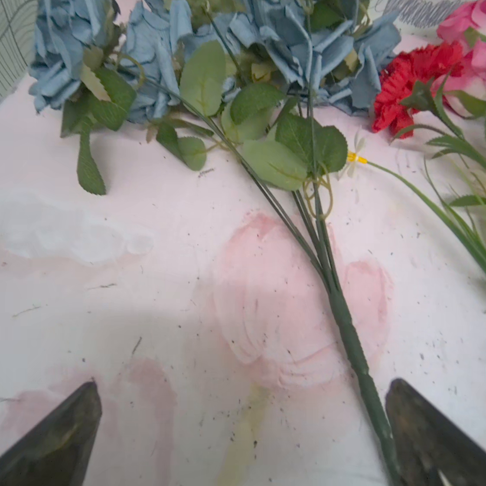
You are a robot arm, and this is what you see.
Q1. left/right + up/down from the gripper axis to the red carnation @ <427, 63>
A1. Needs 136 mm right and 95 mm up to point at the red carnation @ <427, 63>.

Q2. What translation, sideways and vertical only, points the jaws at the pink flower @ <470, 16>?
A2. The move is 232 mm right and 138 mm up.

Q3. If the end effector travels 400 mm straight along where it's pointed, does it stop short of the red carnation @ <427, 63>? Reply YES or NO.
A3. NO

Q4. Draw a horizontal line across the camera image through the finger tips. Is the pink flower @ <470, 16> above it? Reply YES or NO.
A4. YES.

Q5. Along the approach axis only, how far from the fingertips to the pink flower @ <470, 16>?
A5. The pink flower @ <470, 16>: 295 mm.

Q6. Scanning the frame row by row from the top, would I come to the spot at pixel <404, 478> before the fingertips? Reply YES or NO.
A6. NO.

